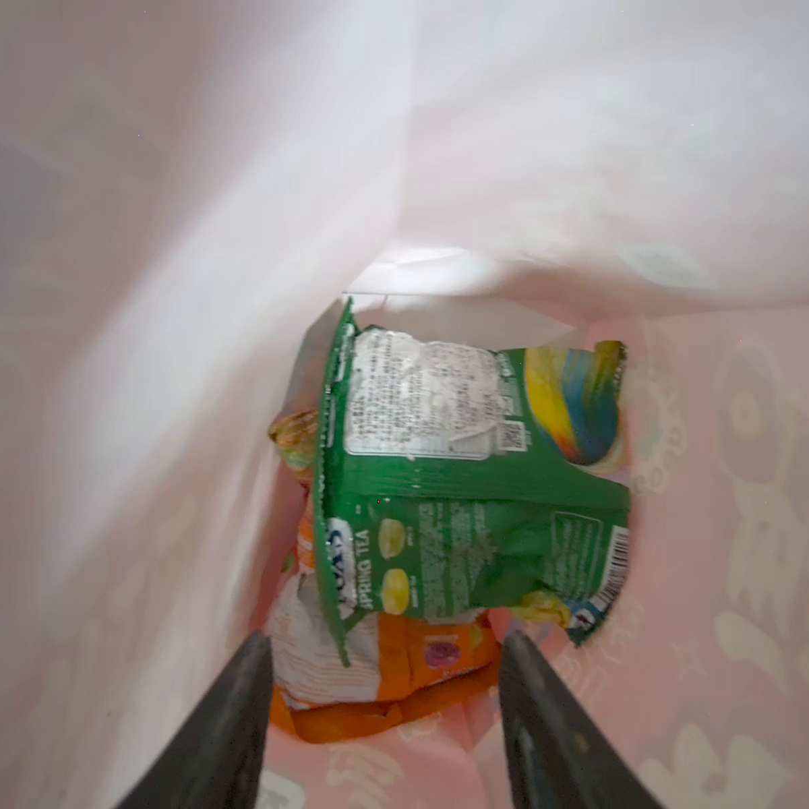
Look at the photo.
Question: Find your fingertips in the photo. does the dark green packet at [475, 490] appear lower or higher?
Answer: In the photo, the dark green packet at [475, 490] appears higher than the fingertips.

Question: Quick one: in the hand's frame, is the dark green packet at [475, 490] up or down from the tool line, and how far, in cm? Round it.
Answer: Move 3 cm down.

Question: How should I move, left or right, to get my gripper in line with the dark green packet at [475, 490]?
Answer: Confirmed: right.

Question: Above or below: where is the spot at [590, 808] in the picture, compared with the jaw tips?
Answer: In the picture, the spot at [590, 808] is below the jaw tips.

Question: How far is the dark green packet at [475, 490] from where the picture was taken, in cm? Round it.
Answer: 18 cm from the camera.

